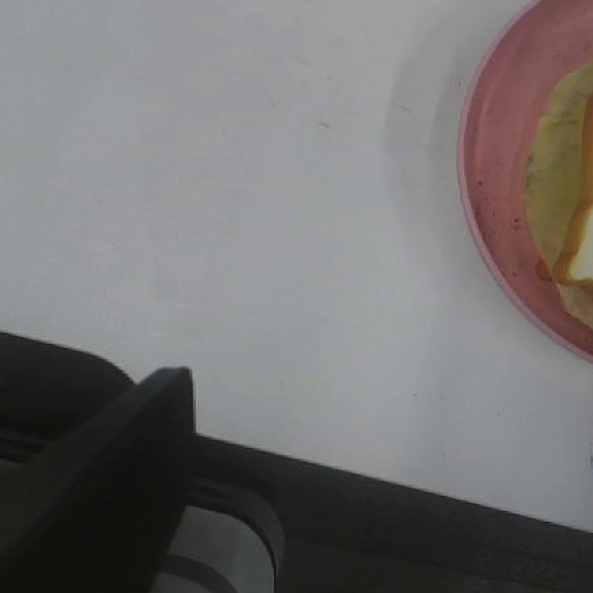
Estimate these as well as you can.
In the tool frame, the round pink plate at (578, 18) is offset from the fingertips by 10.0 centimeters right, 5.1 centimeters up and 27.2 centimeters forward.
